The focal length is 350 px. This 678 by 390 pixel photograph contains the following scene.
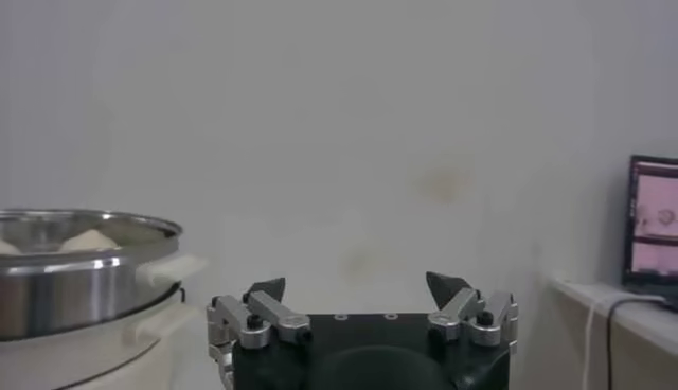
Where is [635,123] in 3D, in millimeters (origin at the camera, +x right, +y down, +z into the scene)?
(590, -157, 694)

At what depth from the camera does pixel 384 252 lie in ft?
2.362

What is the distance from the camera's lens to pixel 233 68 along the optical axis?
726 millimetres

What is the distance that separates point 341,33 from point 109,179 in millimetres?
587

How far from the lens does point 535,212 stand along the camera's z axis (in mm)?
704

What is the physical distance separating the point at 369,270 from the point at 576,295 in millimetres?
378

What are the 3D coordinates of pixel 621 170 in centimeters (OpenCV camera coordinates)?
(56.6, -6.3, 69.8)

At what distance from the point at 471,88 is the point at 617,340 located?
1.614ft

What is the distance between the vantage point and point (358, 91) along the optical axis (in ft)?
2.322

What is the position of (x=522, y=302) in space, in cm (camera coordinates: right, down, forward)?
(37.4, 20.8, 71.5)

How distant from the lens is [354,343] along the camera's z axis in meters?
0.144

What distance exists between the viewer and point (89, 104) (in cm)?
75.6

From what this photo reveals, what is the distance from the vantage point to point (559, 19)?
68.9 centimetres

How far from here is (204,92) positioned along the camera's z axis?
733mm

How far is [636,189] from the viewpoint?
2.165 feet

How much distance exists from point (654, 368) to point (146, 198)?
91.3cm

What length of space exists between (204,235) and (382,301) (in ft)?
1.316

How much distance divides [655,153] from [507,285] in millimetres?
398
